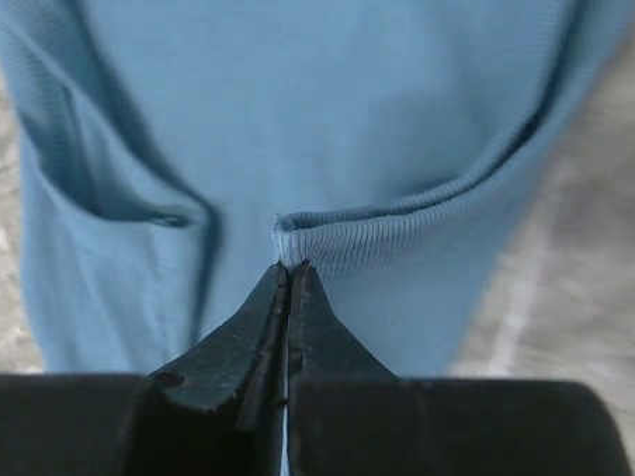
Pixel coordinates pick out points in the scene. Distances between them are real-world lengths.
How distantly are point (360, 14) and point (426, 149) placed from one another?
49 millimetres

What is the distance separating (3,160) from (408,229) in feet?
0.64

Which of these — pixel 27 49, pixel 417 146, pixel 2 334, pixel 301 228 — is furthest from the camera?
pixel 2 334

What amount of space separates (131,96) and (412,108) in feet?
0.36

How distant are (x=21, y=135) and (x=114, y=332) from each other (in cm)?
9.1

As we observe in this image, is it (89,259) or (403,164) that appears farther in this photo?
(89,259)

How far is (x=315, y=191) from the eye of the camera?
0.20 meters

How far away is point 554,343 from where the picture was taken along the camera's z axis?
190 mm

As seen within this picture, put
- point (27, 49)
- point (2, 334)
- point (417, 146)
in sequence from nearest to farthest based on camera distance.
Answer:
point (417, 146) < point (27, 49) < point (2, 334)

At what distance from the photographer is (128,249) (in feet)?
0.71

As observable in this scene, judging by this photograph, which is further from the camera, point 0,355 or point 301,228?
point 0,355

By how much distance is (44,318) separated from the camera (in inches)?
9.87

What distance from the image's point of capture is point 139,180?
21.7 centimetres

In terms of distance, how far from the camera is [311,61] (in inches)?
7.38

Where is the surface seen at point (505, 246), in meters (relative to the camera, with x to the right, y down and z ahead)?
(0.063, 0.003, 0.186)

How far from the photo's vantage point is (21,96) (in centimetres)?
21.3

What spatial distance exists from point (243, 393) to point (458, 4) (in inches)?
5.63

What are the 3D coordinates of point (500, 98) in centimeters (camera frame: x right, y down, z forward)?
(5.6, -4.3, 16.7)

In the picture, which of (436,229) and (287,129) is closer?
(436,229)

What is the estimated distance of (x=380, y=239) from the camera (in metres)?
0.16

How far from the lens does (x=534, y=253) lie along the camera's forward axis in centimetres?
18.3

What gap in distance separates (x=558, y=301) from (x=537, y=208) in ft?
0.11

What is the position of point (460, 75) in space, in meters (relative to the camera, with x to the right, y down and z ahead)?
(0.045, -0.051, 0.171)
